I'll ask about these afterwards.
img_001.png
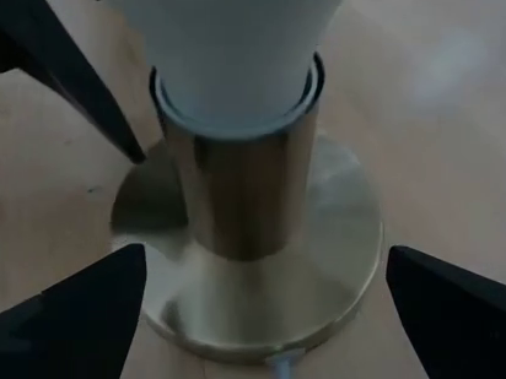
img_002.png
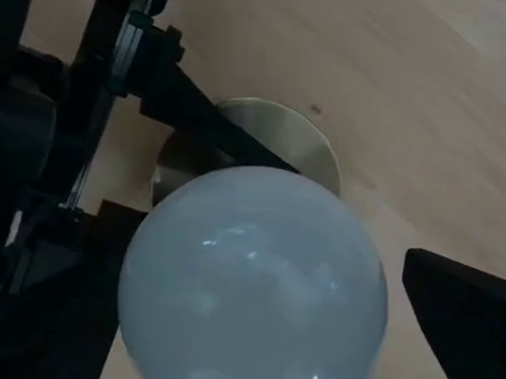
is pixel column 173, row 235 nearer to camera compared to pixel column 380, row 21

yes

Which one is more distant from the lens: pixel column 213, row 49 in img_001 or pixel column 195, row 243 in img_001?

pixel column 195, row 243 in img_001

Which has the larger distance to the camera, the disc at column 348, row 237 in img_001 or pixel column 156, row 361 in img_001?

the disc at column 348, row 237 in img_001

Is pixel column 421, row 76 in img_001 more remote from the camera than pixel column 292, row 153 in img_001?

yes

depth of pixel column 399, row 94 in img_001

20 cm

